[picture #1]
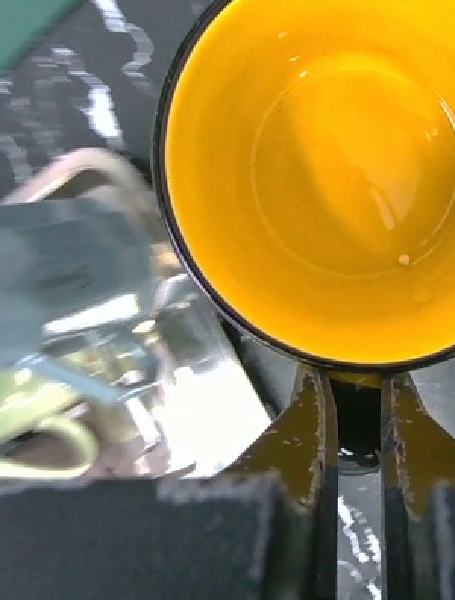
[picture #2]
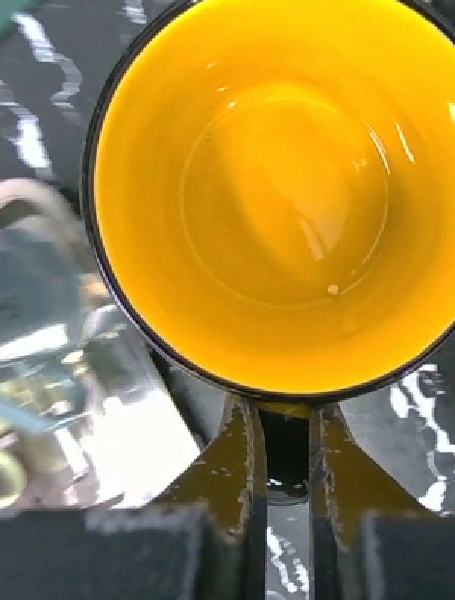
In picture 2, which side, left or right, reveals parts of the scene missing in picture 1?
right
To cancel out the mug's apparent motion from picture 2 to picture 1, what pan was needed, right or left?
right
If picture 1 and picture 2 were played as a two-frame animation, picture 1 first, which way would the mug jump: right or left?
left
